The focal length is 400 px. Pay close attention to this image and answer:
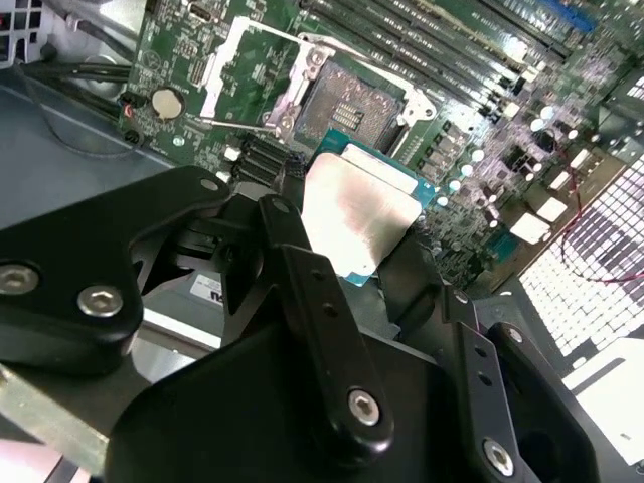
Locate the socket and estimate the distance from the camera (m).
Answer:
[347,101], 0.267 m

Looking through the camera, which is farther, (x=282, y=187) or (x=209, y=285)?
(x=209, y=285)

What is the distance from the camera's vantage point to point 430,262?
0.441 ft

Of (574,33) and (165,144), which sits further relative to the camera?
(165,144)

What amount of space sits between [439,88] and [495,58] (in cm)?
3.7

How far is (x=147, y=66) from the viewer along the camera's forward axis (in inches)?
10.44

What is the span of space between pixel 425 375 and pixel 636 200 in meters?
0.223

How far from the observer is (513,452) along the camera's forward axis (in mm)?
67

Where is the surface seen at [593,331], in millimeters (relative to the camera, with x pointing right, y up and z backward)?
(151, -51, -219)

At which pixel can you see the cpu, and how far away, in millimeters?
(357, 210), 144 millimeters

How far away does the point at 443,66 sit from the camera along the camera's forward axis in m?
0.253

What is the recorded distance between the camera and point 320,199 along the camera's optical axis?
14.2cm

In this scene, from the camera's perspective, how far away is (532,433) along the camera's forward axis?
0.088 metres

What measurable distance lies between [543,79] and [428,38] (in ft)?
0.264

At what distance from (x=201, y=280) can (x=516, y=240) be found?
0.232m

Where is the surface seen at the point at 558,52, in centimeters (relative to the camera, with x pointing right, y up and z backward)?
(14.8, 11.6, -24.5)

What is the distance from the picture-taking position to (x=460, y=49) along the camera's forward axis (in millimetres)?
247

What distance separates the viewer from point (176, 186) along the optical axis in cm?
9.9

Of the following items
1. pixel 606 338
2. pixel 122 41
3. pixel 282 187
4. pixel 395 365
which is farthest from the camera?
pixel 122 41
